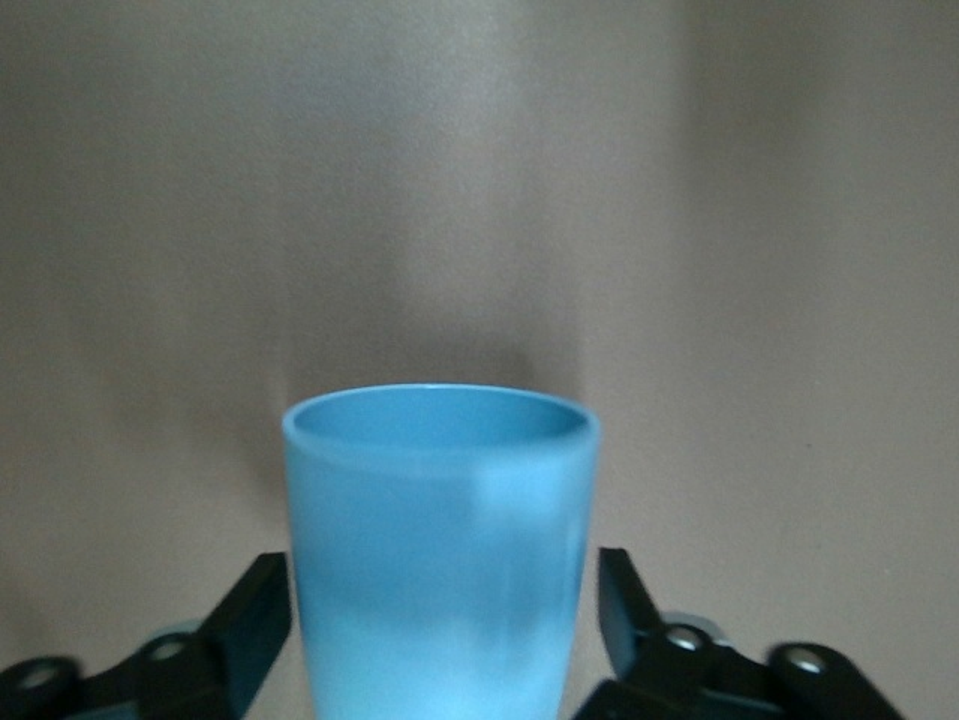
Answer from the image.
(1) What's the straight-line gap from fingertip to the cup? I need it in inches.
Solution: 2.2 inches.
